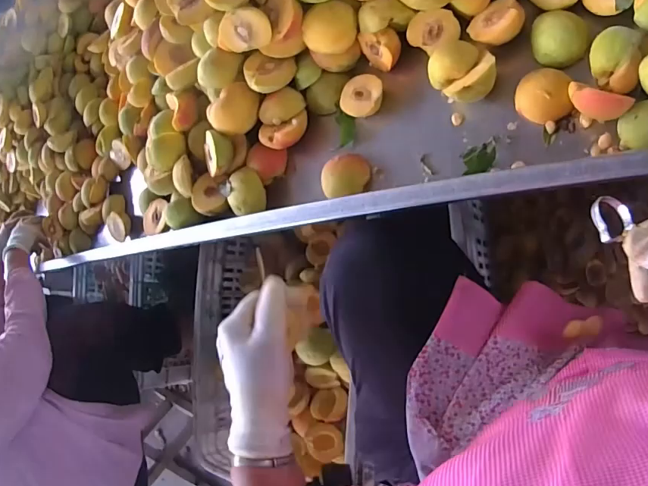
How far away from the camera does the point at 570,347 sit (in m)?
0.42

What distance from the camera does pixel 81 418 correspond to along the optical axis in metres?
0.79

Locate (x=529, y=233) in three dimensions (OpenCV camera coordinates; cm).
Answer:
(32.1, -1.6, 68.1)

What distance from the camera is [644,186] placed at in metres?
0.58

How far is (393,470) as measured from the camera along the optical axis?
17.96 inches

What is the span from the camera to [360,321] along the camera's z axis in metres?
0.47

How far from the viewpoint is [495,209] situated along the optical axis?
2.432ft

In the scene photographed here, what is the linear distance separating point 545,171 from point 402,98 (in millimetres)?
216

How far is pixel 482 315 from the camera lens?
453 millimetres

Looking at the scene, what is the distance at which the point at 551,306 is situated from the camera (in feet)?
1.54

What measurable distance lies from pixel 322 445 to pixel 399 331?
1.317 ft

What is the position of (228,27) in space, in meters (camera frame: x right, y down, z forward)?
(-0.120, -0.240, 0.485)

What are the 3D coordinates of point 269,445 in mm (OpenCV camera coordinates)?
(-54, 172, 376)

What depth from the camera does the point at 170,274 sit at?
3.613 feet
